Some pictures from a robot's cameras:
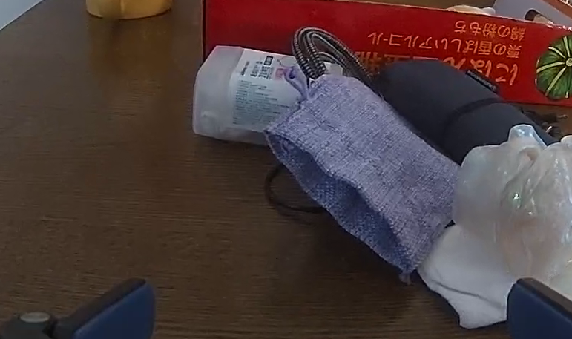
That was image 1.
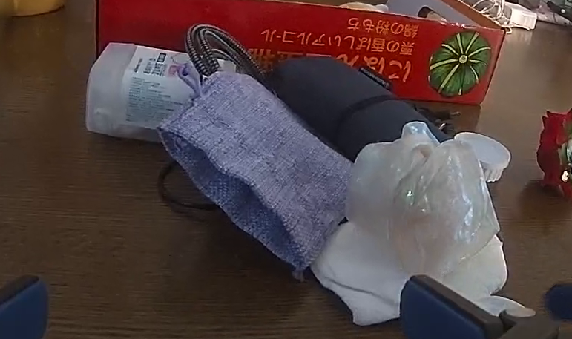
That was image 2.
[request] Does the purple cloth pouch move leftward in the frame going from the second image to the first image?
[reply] No.
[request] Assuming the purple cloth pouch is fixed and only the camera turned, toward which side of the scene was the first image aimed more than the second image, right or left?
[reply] Left.
